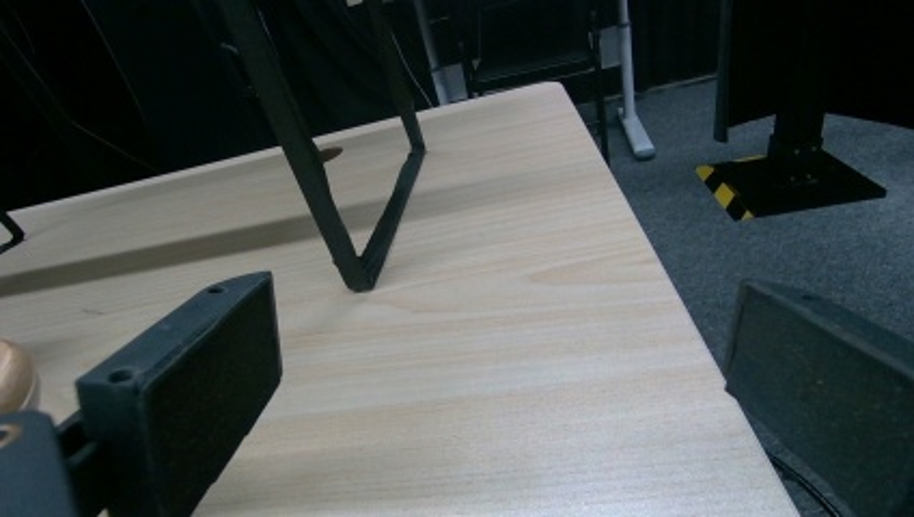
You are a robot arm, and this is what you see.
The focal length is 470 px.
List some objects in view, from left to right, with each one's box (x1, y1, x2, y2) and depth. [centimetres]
- light wooden object: [0, 84, 795, 517], 18.3 cm
- black metal frame: [218, 0, 425, 293], 23.5 cm
- black chair: [451, 0, 608, 159], 172.2 cm
- black monitor stand: [696, 24, 886, 220], 123.1 cm

